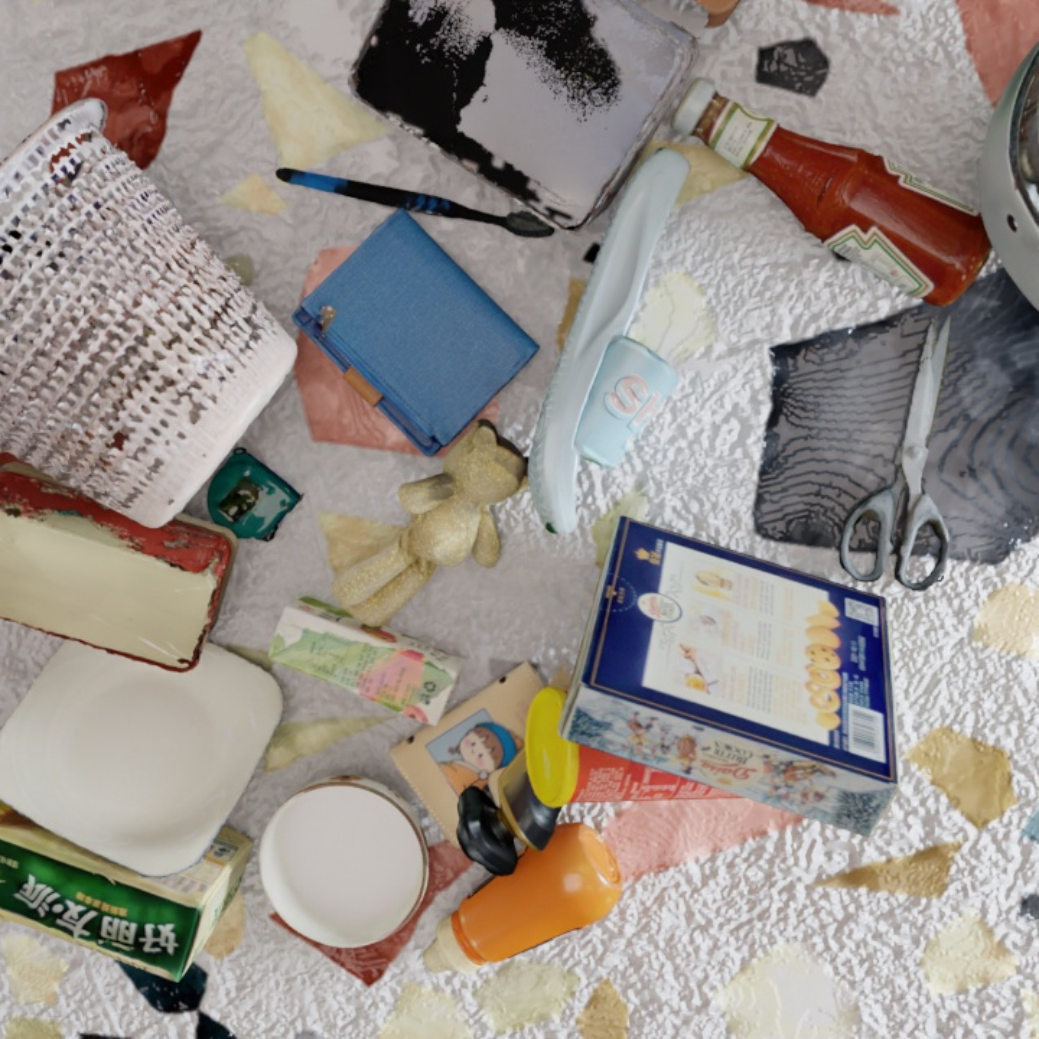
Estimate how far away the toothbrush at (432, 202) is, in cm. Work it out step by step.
Opposite edges: (277, 169), (555, 231)
Physical size across the view ≈ 18.6 cm
Apparent size = sqrt((555 - 277)^2 + (231 - 169)^2) = 285 px
Focal length ≈ 1320 px
Distance = focal length * physical size / apparent size = 1320 * 18.6 / 285 = 86.1 cm
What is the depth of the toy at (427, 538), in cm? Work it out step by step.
Opposite edges: (332, 589), (526, 465)
Physical size across the view ≈ 15.0 cm
Apparent size = sqrt((526 - 332)^2 + (589 - 465)^2) = 230 px
Distance = focal length * physical size / apparent size = 1320 * 15.0 / 230 = 86.1 cm
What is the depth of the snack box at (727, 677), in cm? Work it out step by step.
Opposite edges: (584, 634), (895, 733)
Physical size across the view ≈ 19.5 cm
Apparent size = sqrt((895 - 584)^2 + (733 - 634)^2) = 326 px
Distance = focal length * physical size / apparent size = 1320 * 19.5 / 326 = 79.0 cm
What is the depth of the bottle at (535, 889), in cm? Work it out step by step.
Opposite edges: (432, 971), (602, 839)
Physical size across the view ≈ 14.4 cm
Apparent size = sqrt((602 - 432)^2 + (971 - 839)^2) = 215 px
Distance = focal length * physical size / apparent size = 1320 * 14.4 / 215 = 88.4 cm
